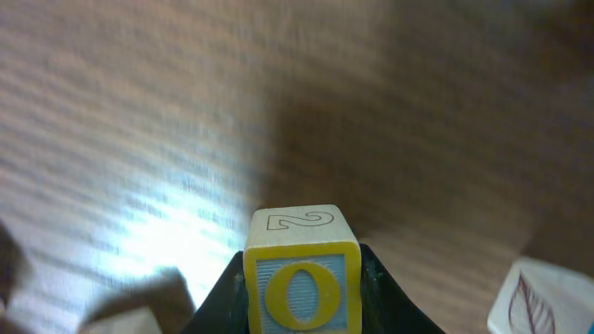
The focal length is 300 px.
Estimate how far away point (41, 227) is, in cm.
10.1
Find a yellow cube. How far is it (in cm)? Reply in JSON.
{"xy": [302, 255], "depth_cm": 7.5}
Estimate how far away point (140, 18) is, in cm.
9.0
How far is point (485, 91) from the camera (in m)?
0.10
